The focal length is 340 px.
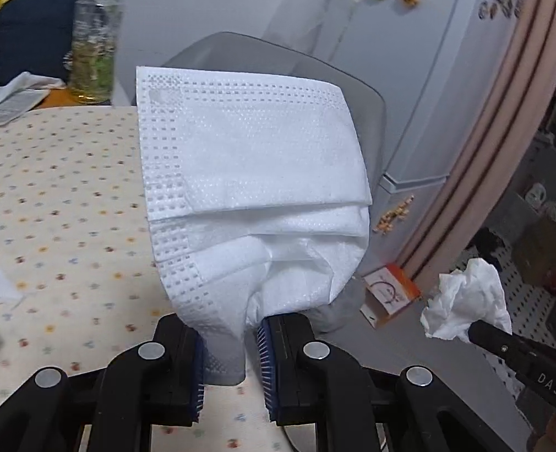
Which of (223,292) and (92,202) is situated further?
(92,202)

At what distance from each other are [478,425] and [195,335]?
0.073m

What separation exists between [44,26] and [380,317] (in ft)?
4.616

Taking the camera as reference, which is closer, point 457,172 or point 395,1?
point 395,1

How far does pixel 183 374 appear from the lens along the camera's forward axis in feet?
0.235

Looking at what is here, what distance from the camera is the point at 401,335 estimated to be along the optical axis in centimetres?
132.4

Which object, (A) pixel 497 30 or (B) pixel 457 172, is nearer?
(A) pixel 497 30

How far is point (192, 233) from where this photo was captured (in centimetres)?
8.2

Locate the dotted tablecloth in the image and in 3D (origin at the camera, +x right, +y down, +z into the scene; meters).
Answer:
(27, 191), at (-0.276, -0.035, 0.300)

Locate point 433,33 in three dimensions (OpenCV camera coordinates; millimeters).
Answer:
(456, -518, 765)

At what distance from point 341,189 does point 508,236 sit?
3.079m

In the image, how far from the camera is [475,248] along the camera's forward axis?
2.131 metres

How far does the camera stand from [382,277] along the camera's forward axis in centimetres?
139.7

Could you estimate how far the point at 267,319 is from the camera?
94 mm

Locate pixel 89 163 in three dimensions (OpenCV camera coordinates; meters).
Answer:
(-0.236, -0.078, 0.374)

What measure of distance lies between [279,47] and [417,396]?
0.642m

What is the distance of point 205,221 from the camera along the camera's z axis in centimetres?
8.3

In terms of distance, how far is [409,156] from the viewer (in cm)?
93.5
